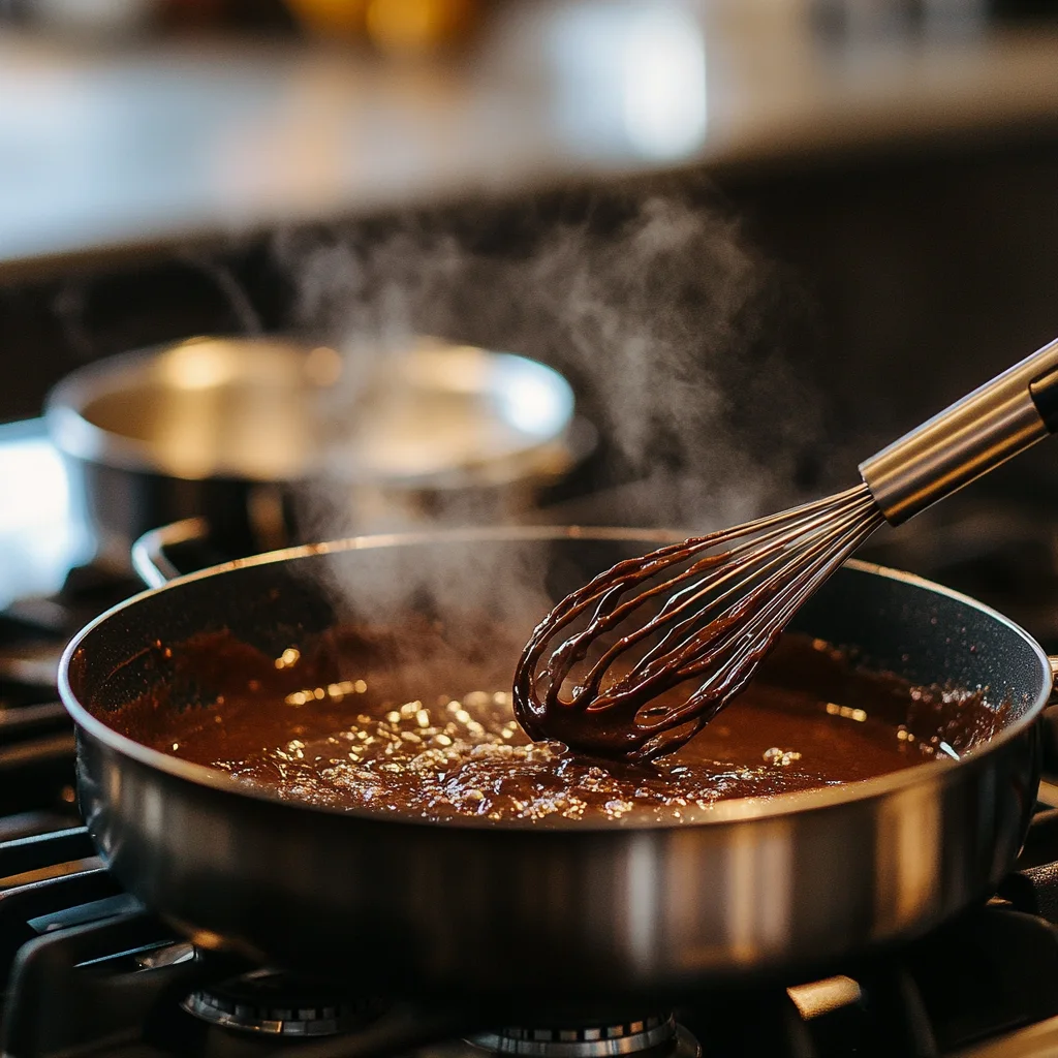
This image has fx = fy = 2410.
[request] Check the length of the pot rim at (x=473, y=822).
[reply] 10.6in.
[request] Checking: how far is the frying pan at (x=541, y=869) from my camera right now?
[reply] 25.0in.
